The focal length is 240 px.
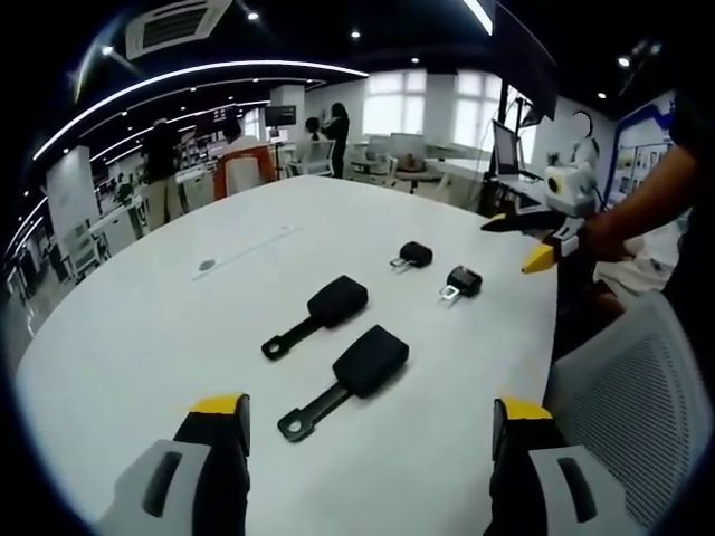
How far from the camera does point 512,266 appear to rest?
45.0 centimetres

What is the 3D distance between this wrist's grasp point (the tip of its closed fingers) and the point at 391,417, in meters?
0.117

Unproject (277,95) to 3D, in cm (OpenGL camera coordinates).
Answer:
(-232.8, 496.9, -430.0)

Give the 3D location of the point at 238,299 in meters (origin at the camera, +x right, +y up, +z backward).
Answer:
(-0.203, -0.020, -0.333)

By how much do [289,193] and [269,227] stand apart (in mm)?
340

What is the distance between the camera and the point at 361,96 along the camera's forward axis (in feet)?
14.324

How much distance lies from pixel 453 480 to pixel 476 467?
0.027 m

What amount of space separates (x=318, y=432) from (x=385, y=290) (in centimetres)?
23.3

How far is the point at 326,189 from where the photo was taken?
2.839ft

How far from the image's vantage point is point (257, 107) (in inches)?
168.84

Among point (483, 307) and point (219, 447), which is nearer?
point (219, 447)

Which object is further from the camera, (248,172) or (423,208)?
(248,172)

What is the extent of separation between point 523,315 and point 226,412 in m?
0.403

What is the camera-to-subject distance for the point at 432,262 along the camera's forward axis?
0.440 m

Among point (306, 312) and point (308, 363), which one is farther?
point (306, 312)

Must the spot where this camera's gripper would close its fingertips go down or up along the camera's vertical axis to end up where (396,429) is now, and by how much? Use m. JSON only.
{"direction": "down", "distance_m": 0.078}

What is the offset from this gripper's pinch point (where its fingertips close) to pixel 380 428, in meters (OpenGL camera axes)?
(0.009, -0.076, -0.082)

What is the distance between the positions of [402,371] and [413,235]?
0.367 metres

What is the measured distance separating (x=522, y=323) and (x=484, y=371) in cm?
13.0

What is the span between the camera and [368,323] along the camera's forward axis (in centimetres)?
31.0

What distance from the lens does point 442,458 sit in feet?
0.556

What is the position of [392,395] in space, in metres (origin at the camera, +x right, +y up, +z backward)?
(0.026, -0.113, -0.227)

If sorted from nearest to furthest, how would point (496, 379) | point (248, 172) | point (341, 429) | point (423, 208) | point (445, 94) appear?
point (341, 429) → point (496, 379) → point (423, 208) → point (248, 172) → point (445, 94)

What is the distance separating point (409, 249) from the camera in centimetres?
43.0

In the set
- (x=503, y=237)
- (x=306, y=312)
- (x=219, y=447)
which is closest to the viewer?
(x=219, y=447)

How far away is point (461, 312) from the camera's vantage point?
332 mm

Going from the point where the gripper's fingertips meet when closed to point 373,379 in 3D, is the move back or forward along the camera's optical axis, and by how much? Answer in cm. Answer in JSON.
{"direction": "forward", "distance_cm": 10.7}
